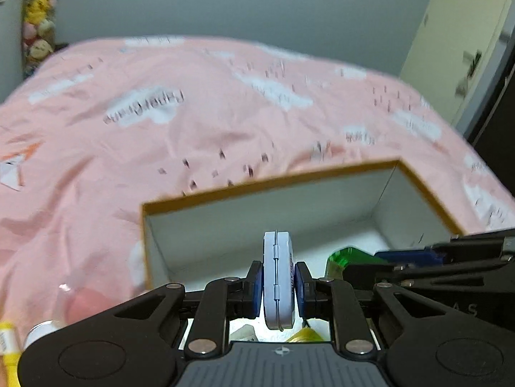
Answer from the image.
the small white hinged tin - width (cm) = 1.4
nearer item, the small white hinged tin vs the open cardboard box = small white hinged tin
larger camera distance the door or the green bottle = door
the pink cloud-print cover distance from lens (cm) = 44.1
